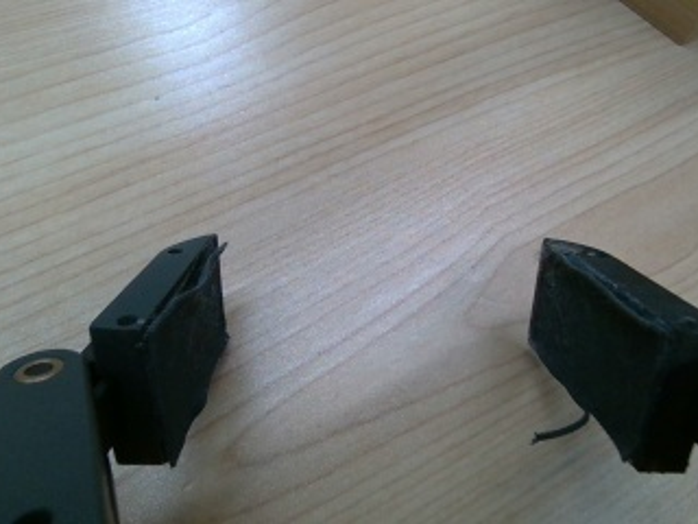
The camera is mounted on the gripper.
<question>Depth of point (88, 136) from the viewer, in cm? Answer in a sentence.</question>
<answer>The distance between the lens and point (88, 136) is 13.0 cm.</answer>
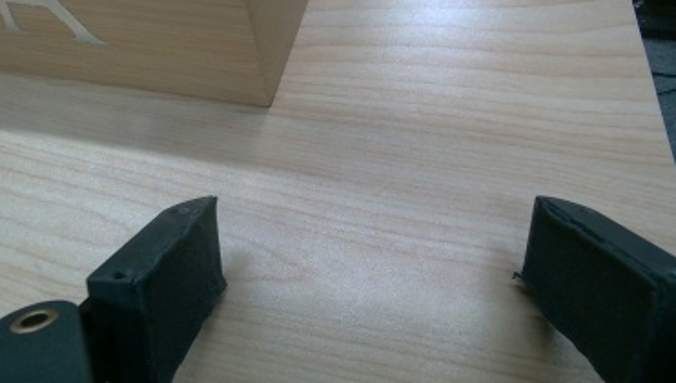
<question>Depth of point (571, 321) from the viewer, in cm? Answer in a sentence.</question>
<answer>The distance between the lens and point (571, 321) is 7.5 cm.</answer>
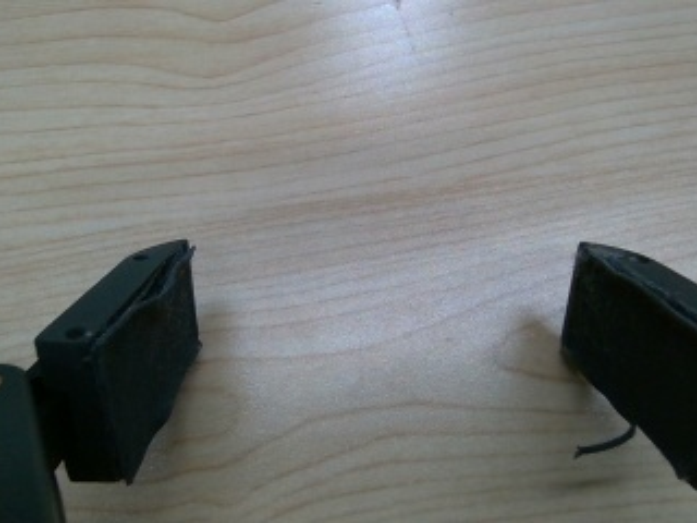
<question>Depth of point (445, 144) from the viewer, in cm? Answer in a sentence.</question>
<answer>The distance between the lens and point (445, 144) is 16.0 cm.</answer>
